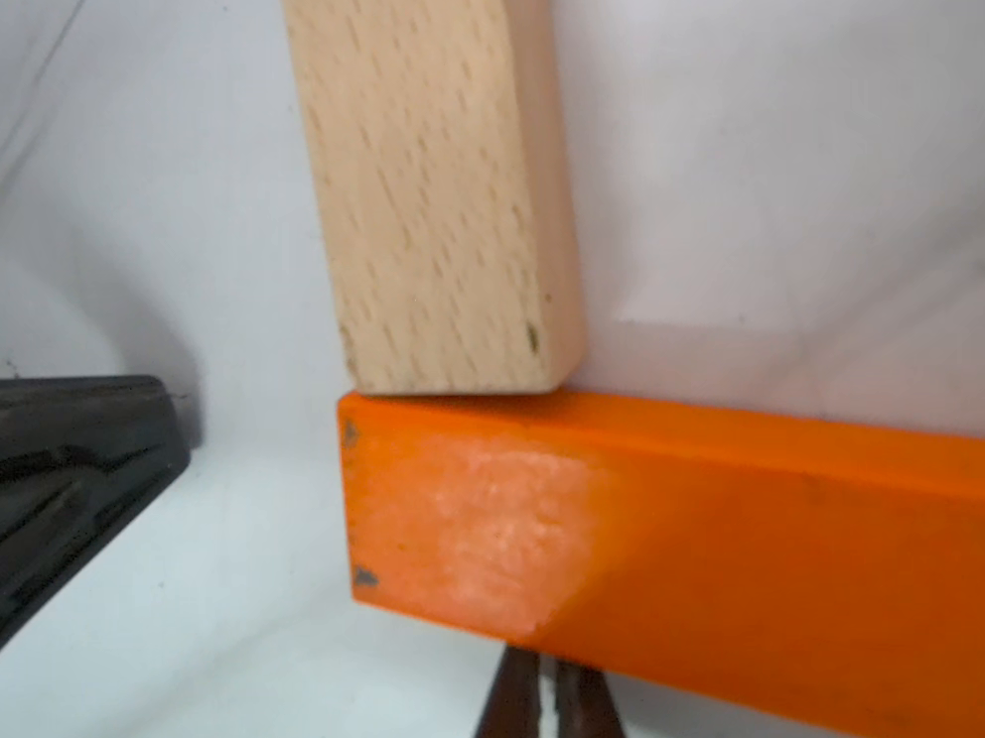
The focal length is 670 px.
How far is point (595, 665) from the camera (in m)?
0.083
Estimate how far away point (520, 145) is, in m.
0.071
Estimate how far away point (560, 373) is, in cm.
7.8
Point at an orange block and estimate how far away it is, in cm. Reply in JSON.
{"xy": [944, 595], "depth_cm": 6.7}
